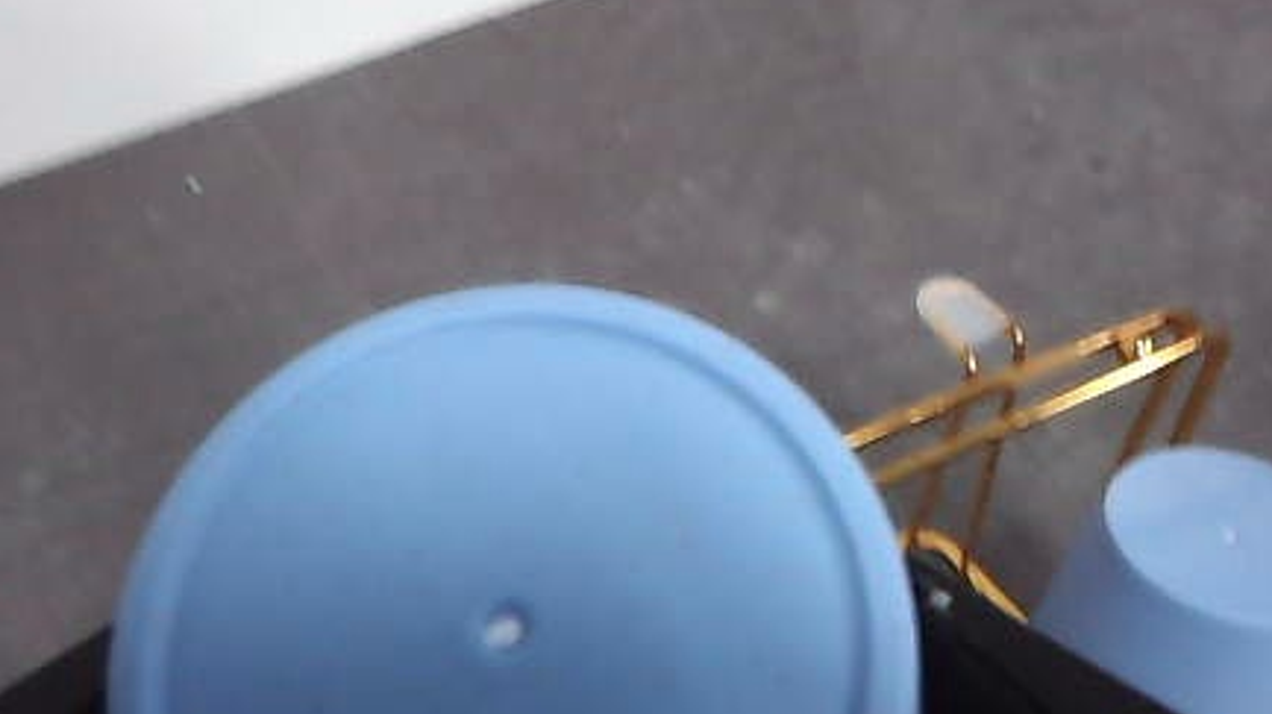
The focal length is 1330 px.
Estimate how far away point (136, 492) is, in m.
0.533
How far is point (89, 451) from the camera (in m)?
0.549
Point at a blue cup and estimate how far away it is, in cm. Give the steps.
Pixel: (518, 659)
Opposite edges: (113, 664), (915, 664)
Span in the image = 915 − 113 = 802 px
True span ≈ 5.5 cm
Distance = focal length × true span / span in the image = 1330 × 5.5 / 802 = 9.1 cm
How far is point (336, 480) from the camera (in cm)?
9.9
